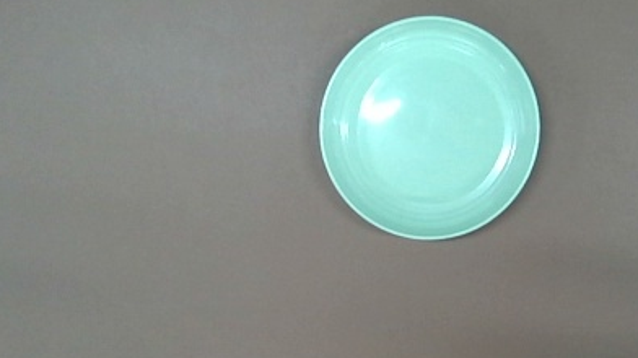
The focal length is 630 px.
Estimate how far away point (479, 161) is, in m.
0.592
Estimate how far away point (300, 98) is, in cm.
59.7
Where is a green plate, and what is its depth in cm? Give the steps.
Location: (430, 126)
Edge pixels: (430, 17), (430, 238)
Apparent size = 238 − 17 = 221 px
Physical size ≈ 19.9 cm
Depth = focal length × physical size / apparent size = 630 × 19.9 / 221 = 56.7 cm
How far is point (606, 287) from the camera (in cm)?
61.3
